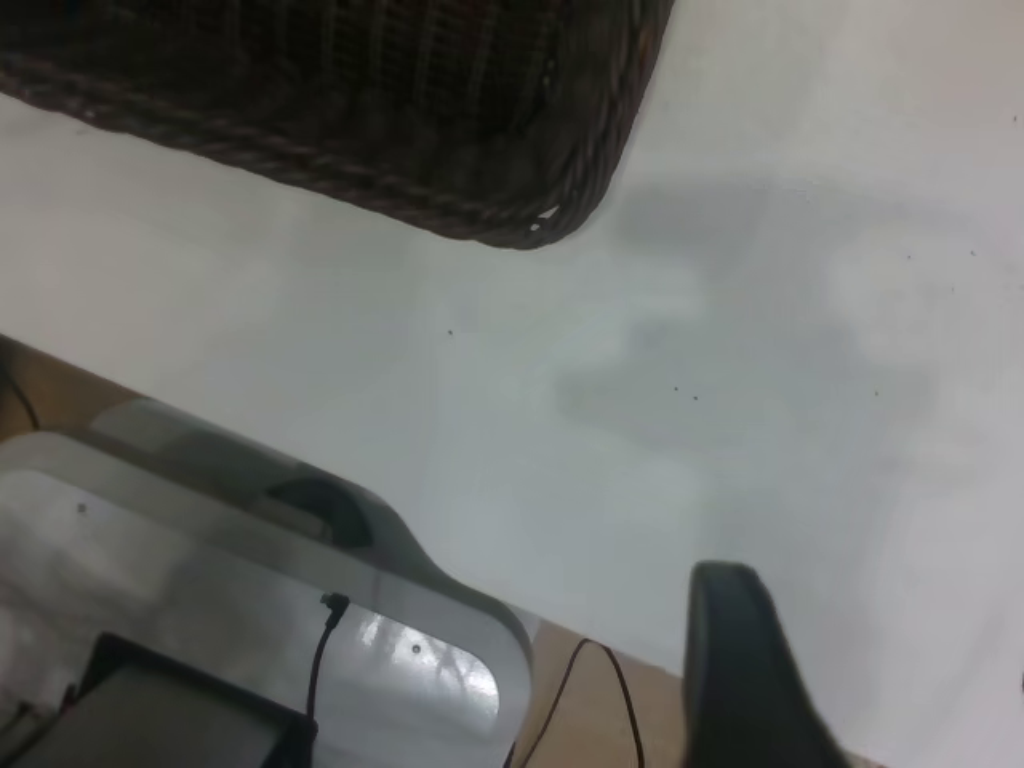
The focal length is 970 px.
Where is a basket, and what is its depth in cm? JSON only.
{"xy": [460, 119], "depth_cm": 42.4}
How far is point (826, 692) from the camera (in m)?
0.459
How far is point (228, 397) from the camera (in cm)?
46.7
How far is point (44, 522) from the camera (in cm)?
81.9
